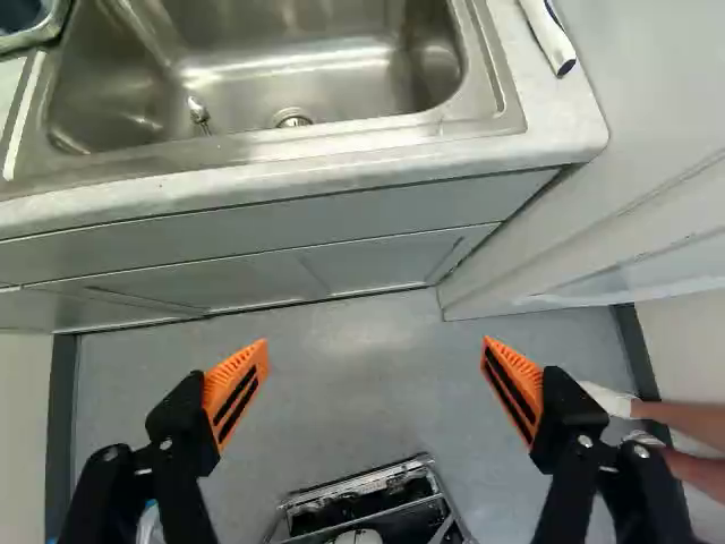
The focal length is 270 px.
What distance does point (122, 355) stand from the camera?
1115 mm

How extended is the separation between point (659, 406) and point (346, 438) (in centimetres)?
113.2

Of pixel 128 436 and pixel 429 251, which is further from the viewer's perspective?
pixel 128 436

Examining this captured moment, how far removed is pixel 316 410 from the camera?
1.071 meters

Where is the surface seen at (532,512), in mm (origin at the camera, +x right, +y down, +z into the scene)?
(605, 872, 999)

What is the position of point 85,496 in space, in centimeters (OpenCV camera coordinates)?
(-9.5, 7.1, 8.4)

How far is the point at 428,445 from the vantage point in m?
1.044

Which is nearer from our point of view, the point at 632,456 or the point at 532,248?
the point at 632,456

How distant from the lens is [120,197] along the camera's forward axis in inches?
11.63

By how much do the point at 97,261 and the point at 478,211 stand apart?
2.014 ft

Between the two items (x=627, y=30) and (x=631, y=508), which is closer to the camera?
(x=631, y=508)

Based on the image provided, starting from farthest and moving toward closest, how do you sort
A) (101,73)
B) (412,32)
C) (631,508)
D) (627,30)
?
1. (412,32)
2. (101,73)
3. (627,30)
4. (631,508)

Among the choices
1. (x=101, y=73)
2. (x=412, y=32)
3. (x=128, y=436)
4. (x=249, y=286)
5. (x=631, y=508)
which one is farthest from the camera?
(x=128, y=436)

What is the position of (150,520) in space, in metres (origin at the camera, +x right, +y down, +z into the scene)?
(-0.783, 0.840, 0.915)

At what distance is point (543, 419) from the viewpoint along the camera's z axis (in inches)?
4.50

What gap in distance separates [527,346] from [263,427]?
112.1cm

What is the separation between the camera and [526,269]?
501 mm

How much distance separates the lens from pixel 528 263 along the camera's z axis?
1.601ft

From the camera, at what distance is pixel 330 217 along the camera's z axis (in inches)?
15.25

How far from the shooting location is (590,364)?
3.666ft

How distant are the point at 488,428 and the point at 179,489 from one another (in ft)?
3.978

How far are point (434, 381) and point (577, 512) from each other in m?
1.083

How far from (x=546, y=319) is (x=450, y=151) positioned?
112.1 centimetres
